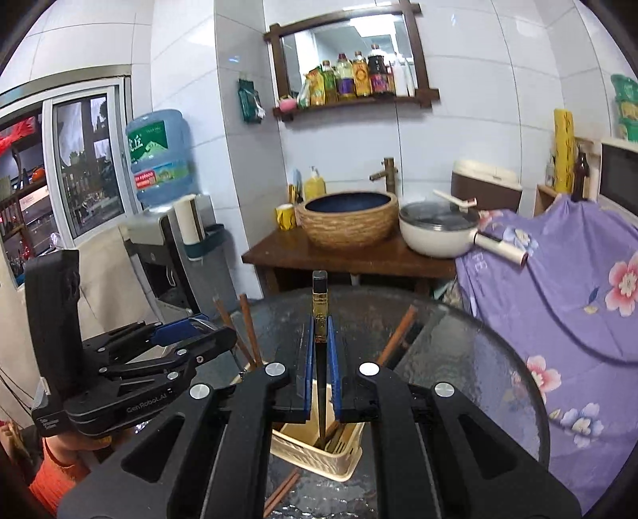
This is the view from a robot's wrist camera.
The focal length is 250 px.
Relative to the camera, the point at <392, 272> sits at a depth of 74.3 cm.
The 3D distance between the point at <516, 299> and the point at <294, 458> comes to 66.1 cm.
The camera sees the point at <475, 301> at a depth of 60.8 cm.
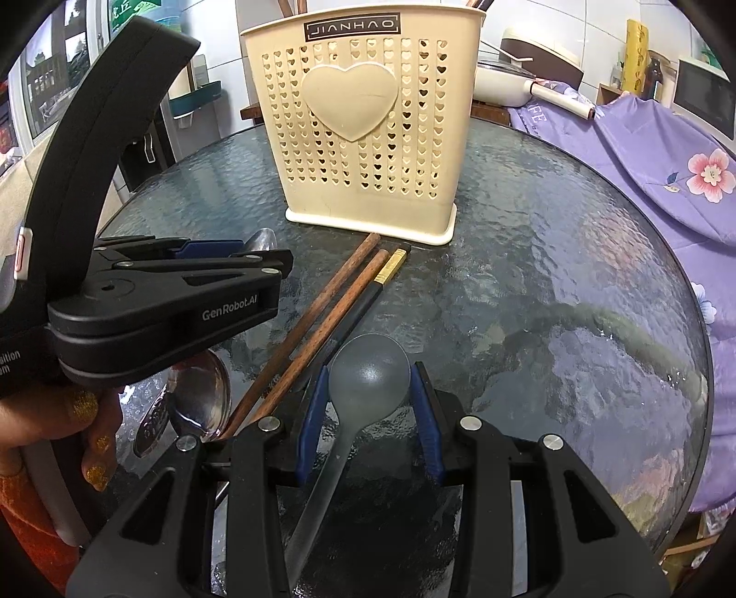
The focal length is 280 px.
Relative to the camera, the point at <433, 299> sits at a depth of 16.2 cm.
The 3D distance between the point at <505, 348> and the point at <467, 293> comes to 4.2 cm.
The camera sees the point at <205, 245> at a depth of 15.0 cm.
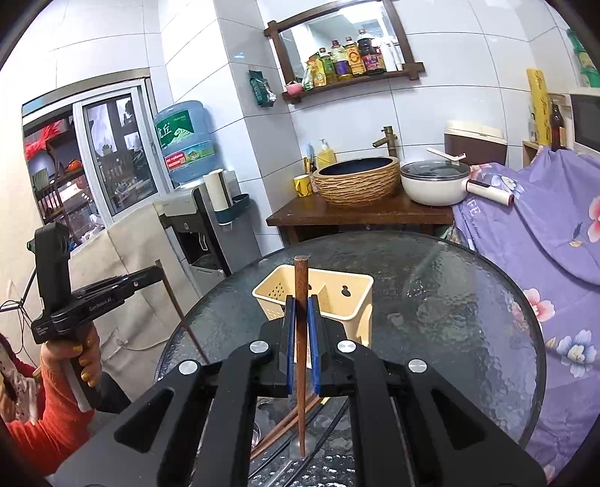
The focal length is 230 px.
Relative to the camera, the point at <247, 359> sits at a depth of 6.8 cm.
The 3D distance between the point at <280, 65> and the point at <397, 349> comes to 142.9 cm.
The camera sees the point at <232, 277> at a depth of 65.6 cm.
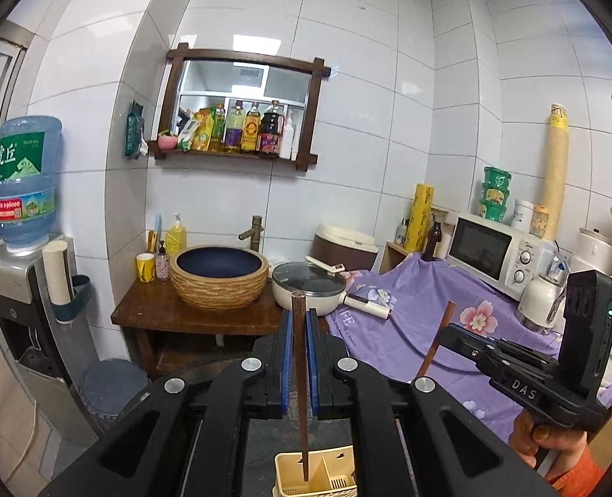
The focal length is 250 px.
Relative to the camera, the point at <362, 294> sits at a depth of 91.1 cm.
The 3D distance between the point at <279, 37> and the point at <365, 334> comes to 138.7 cm.
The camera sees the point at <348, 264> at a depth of 106.2 cm.
